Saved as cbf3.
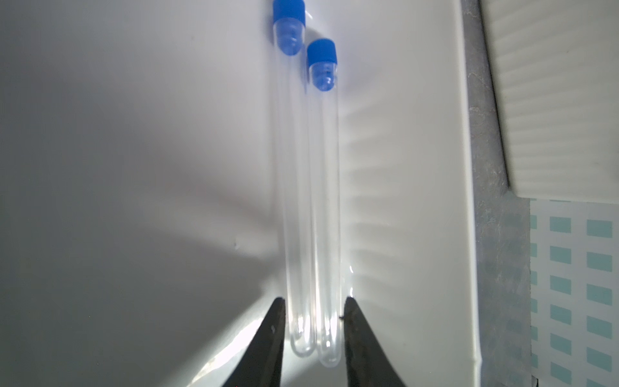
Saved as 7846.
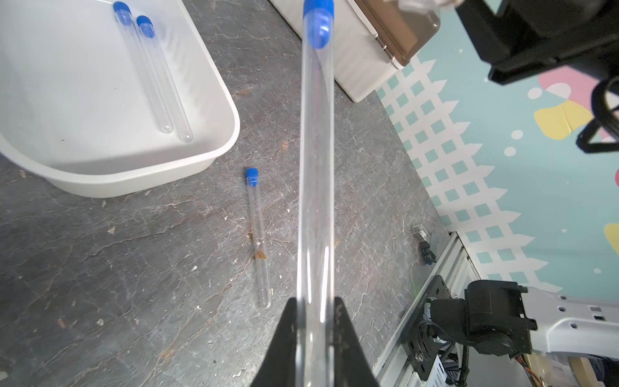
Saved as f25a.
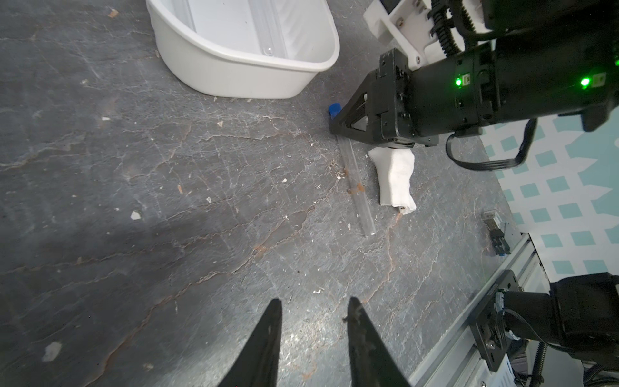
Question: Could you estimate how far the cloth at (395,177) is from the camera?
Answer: Approximately 26.9 cm

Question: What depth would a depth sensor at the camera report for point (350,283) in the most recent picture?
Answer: Approximately 22.1 cm

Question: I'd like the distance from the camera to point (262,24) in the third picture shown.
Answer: Approximately 25.4 cm

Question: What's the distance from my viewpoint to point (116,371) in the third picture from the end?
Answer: Approximately 7.2 cm

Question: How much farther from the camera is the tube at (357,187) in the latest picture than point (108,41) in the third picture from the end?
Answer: 19.8 cm

